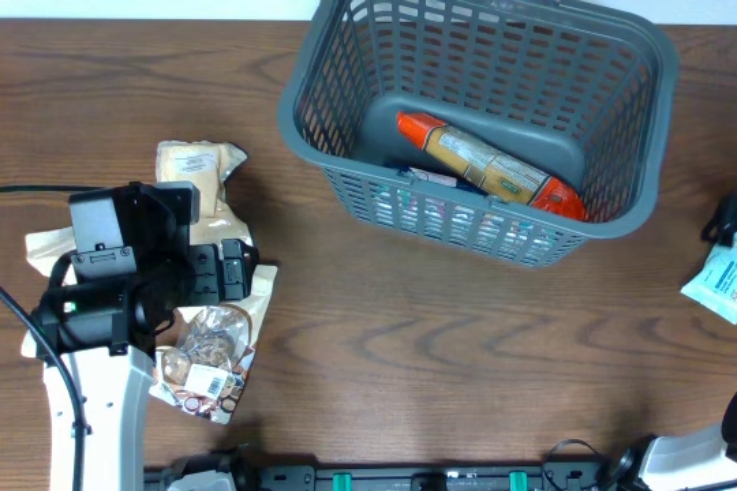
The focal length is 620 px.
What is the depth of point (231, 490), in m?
0.67
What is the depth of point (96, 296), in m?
0.47
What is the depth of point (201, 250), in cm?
63.8
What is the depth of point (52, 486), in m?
0.41
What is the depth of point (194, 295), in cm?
64.6
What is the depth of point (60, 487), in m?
0.41
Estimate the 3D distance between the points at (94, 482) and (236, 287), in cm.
27.6
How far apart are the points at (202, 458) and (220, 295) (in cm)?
19.9
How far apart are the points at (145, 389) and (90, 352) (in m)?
0.05
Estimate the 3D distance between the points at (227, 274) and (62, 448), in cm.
26.4
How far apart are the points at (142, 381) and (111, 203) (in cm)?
14.8
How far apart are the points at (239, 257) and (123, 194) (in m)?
0.16
